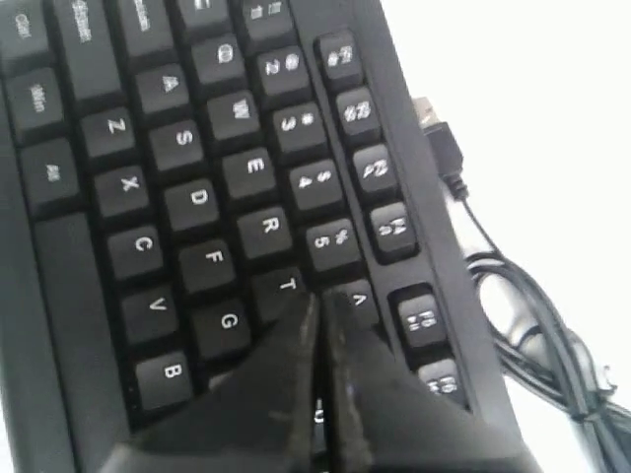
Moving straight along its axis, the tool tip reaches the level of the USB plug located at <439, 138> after 0.067 m.
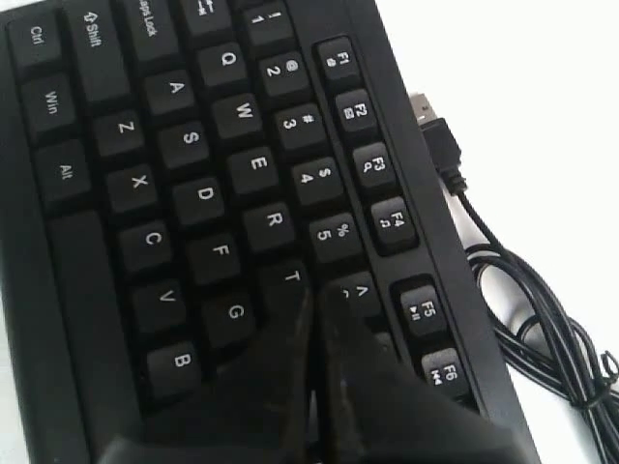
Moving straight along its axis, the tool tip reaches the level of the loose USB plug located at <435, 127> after 0.072 m.
